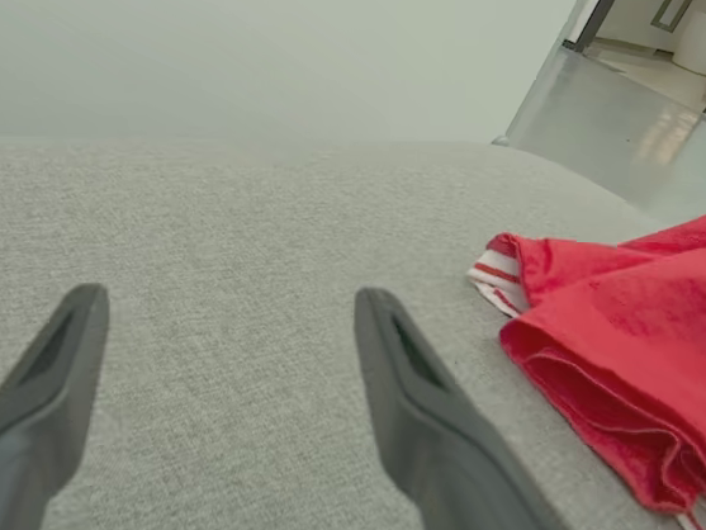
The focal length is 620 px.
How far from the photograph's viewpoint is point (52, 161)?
0.295 m

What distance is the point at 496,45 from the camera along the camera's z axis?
0.988 m

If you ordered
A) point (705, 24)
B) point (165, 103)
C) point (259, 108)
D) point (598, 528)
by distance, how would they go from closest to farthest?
point (598, 528) → point (165, 103) → point (259, 108) → point (705, 24)

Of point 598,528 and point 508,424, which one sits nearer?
point 598,528

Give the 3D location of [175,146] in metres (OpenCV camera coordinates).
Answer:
(-0.106, -0.073, 0.365)

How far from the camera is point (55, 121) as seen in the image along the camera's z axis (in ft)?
1.979

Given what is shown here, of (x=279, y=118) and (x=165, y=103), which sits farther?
(x=279, y=118)

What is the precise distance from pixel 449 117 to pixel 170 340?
2.869 ft

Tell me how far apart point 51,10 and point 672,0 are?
15.204ft

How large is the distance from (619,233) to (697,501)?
277mm

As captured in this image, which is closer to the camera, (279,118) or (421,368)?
(421,368)

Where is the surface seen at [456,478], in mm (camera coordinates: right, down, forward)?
(12, 25, 77)

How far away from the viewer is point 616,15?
415.5cm

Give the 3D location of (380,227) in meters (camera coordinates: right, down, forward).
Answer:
(0.014, -0.021, 0.351)

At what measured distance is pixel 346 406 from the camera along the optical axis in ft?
0.712

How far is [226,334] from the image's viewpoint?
0.222 meters

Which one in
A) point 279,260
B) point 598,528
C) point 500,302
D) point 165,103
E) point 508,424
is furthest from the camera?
point 165,103

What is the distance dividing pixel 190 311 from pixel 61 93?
1.573ft

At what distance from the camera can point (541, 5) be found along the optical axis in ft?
3.270

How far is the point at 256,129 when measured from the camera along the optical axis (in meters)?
0.788

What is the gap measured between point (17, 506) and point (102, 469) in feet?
0.341

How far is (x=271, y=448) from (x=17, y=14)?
526 mm

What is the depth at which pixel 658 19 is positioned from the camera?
4370 mm
